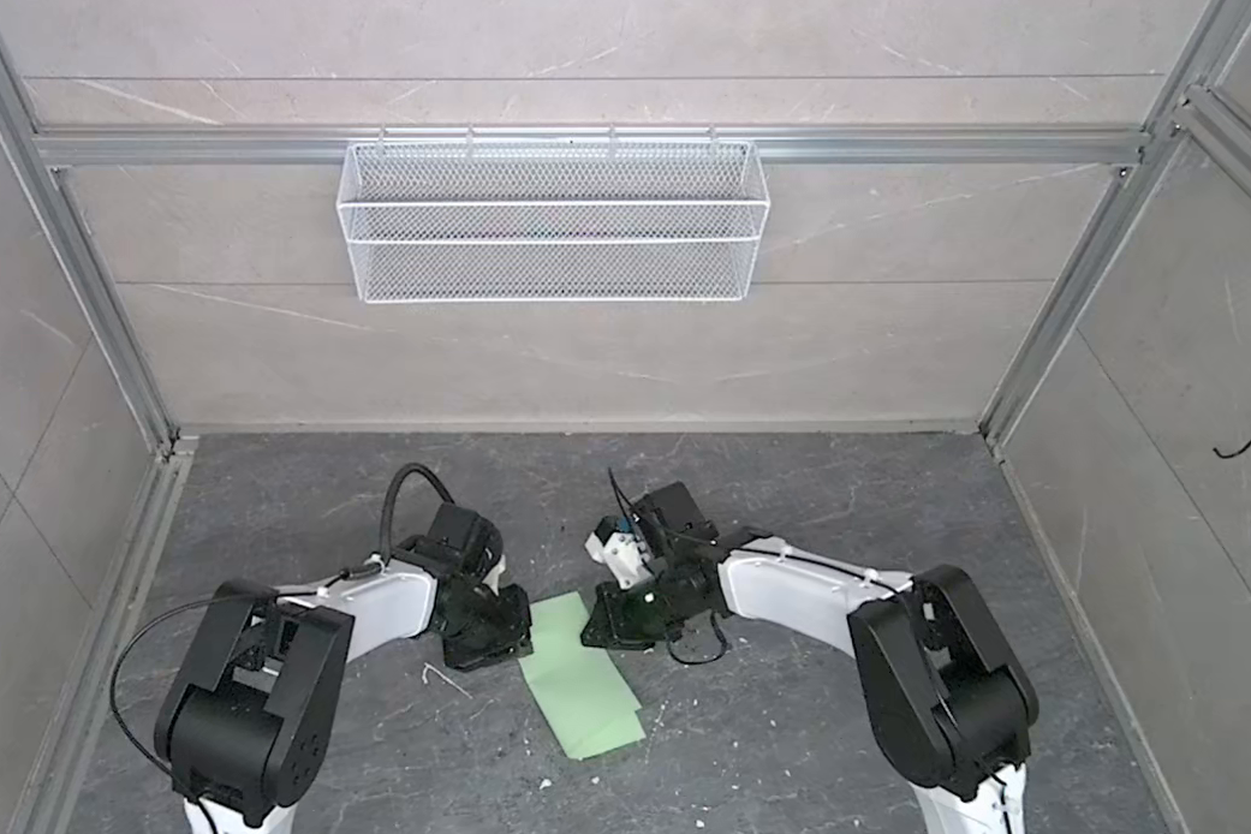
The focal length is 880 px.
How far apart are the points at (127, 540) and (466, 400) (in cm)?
49.5
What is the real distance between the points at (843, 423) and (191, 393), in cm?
93.2
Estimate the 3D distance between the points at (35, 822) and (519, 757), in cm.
52.2
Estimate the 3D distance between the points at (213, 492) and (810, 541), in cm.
79.0
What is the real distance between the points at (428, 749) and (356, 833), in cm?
11.0
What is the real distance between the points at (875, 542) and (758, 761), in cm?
35.6
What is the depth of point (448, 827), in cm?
88.1
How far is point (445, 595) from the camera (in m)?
0.773
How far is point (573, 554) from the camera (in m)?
1.101
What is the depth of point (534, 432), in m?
1.238
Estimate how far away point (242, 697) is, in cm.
55.8
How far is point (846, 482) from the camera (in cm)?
118.5
